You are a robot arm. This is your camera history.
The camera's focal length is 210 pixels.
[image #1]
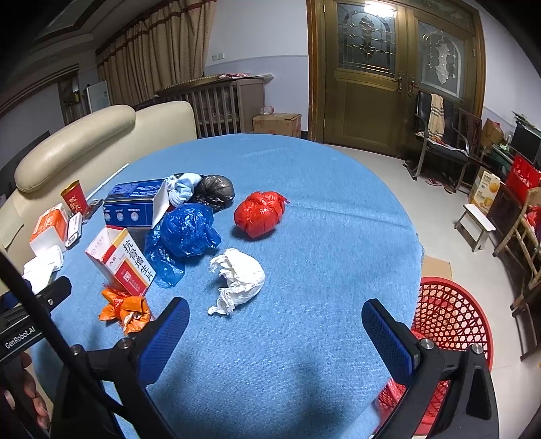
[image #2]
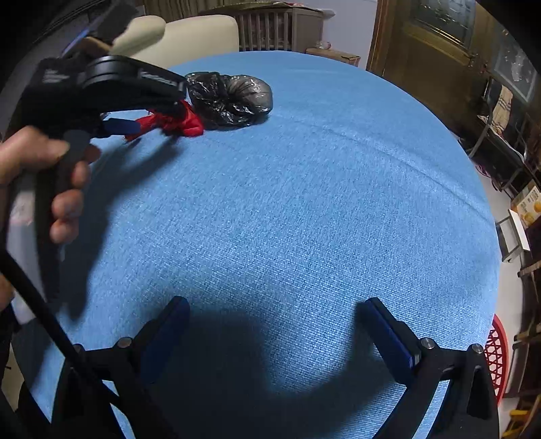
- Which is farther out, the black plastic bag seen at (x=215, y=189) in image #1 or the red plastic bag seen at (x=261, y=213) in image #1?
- the black plastic bag
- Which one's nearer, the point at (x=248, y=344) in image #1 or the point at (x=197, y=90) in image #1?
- the point at (x=248, y=344) in image #1
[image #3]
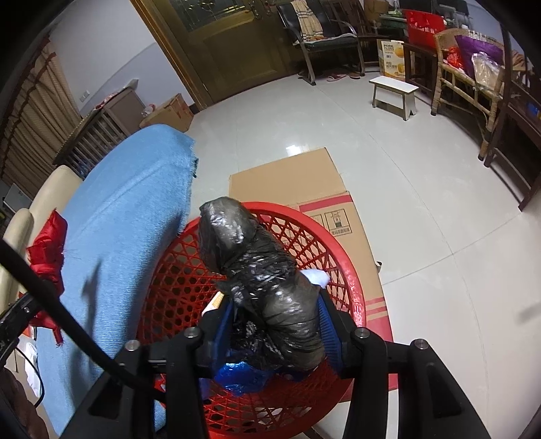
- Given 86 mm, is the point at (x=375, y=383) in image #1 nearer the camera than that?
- no
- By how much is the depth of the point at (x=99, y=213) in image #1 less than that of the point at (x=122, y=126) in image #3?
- 1032 mm
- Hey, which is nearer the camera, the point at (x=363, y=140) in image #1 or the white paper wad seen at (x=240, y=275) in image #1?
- the white paper wad seen at (x=240, y=275) in image #1
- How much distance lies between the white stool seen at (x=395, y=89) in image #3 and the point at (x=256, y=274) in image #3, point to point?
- about 1433 mm
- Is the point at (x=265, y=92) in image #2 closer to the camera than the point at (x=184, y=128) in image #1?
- yes
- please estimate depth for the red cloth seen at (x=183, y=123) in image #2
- about 179 mm
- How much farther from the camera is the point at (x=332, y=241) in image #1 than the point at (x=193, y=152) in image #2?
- 94 mm
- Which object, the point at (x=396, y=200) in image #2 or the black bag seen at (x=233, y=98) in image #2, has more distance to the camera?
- the black bag seen at (x=233, y=98) in image #2
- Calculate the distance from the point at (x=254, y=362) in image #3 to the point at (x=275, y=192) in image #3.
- about 328 mm
